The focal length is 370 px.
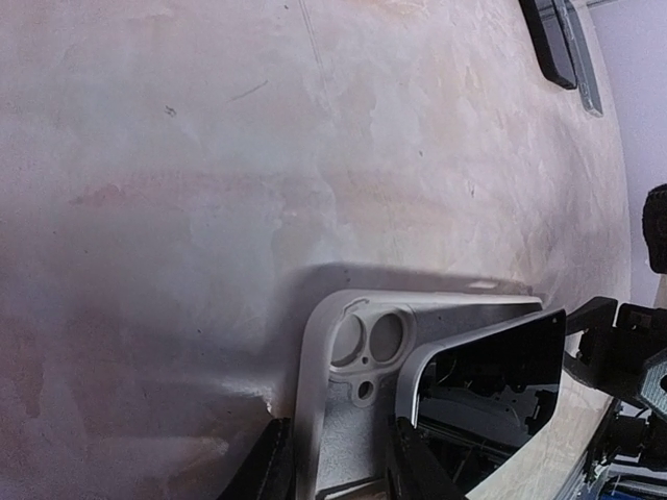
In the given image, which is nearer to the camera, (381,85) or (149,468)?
(149,468)

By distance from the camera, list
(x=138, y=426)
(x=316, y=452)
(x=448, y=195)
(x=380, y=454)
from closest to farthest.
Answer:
(x=138, y=426), (x=316, y=452), (x=380, y=454), (x=448, y=195)

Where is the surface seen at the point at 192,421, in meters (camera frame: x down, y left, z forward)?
(0.043, 0.036, 0.081)

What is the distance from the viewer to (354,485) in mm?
108

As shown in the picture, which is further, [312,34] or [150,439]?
[312,34]

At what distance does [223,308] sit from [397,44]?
4.54 inches

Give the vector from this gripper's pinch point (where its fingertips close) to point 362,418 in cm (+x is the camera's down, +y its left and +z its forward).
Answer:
(0.3, -0.8, 1.6)

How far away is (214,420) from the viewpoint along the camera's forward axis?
0.085 meters

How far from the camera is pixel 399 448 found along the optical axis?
7.6cm

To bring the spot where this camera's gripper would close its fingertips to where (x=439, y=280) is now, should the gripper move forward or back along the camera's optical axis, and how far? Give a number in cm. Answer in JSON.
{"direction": "forward", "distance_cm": 4.4}

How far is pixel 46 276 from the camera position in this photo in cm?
6.2

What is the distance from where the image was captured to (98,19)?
0.065 metres

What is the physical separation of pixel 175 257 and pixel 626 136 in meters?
0.735

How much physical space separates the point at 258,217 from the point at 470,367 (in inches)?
3.86

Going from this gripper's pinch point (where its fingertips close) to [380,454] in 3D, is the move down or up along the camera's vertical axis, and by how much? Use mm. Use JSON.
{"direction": "down", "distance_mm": 22}

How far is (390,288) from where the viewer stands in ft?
0.399

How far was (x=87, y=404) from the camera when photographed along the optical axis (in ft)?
0.216

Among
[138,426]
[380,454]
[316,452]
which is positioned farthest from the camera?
[380,454]

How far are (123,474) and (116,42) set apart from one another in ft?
0.348

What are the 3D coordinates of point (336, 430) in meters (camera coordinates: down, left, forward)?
(0.055, 0.000, 0.105)

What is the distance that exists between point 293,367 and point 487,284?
0.104 m

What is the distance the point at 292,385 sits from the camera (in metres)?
0.099

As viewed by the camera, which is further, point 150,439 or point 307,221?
point 307,221

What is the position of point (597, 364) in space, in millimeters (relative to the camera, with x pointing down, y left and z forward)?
(79, -183, 203)

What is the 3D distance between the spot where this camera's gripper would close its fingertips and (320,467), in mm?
19

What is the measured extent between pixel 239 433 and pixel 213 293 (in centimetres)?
3.9

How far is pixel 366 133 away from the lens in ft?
0.380
